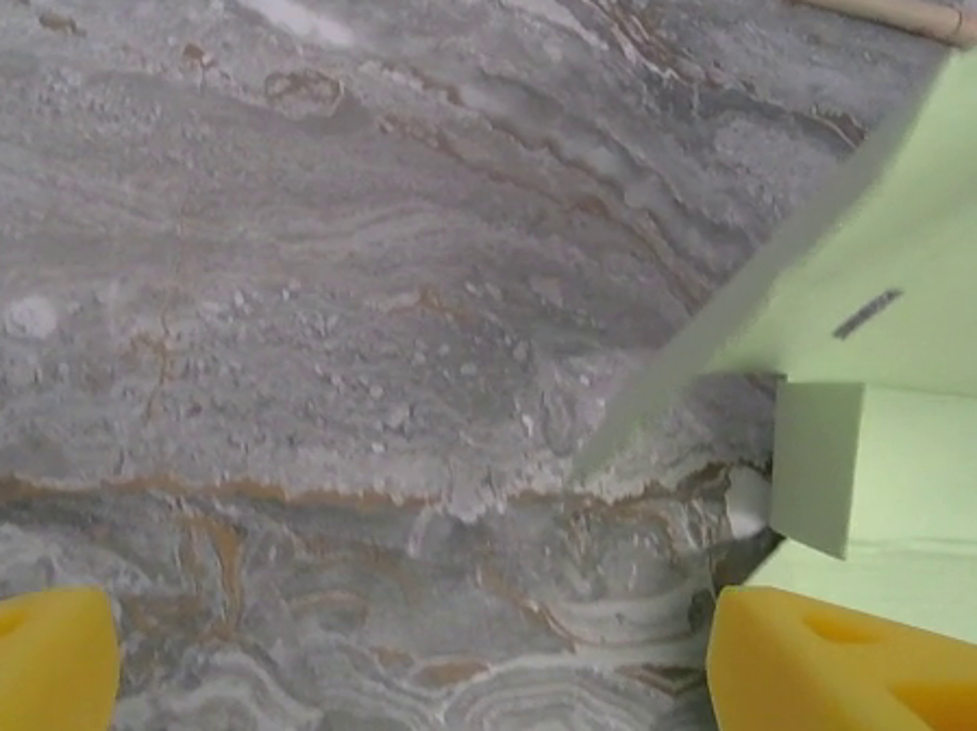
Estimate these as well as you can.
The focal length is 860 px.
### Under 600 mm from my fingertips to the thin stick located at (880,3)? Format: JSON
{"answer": true}

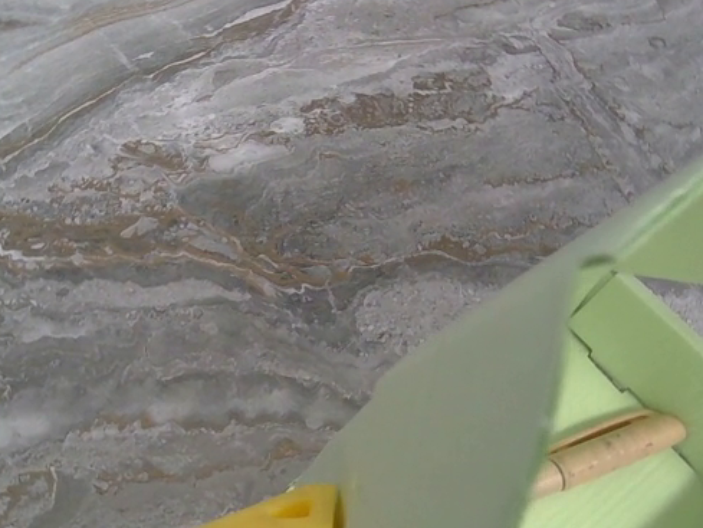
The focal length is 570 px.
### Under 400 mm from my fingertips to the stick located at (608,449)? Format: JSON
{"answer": true}

